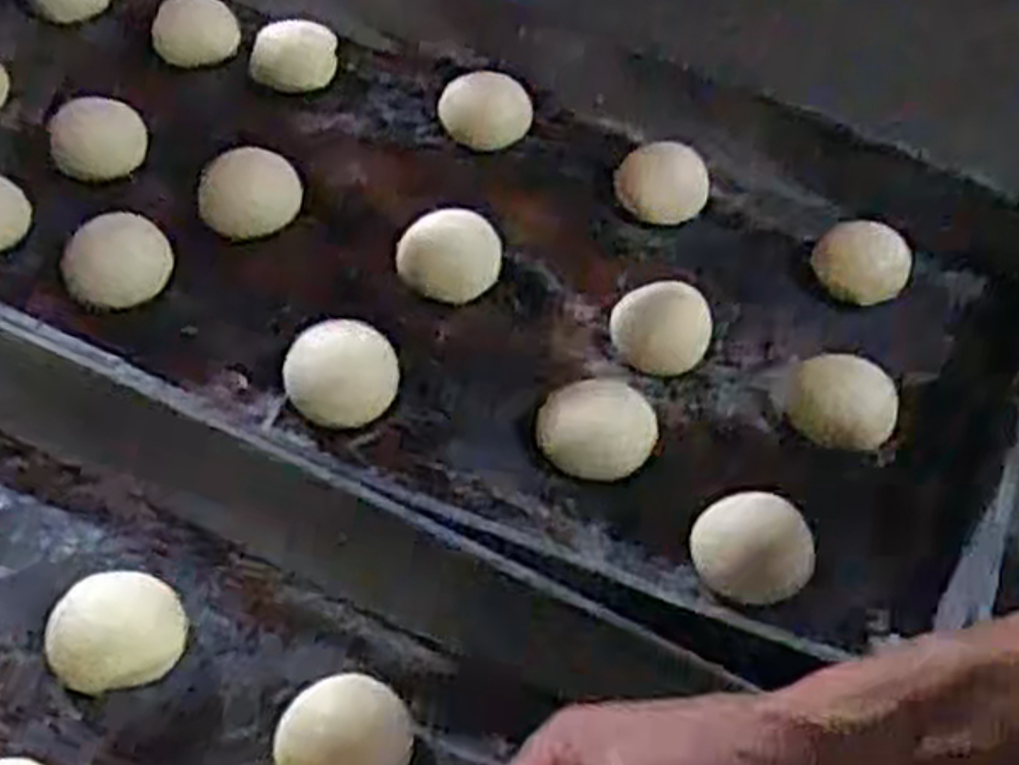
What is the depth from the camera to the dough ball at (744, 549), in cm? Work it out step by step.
Opposite edges: (688, 549), (816, 549)
Physical size parallel to the image plane ~ 6.3 cm
Apparent size = 816 - 688 = 128 px
Focal length ~ 1280 px
Distance from the camera = focal length * physical size / apparent size = 1280 * 6.3 / 128 = 63.0 cm
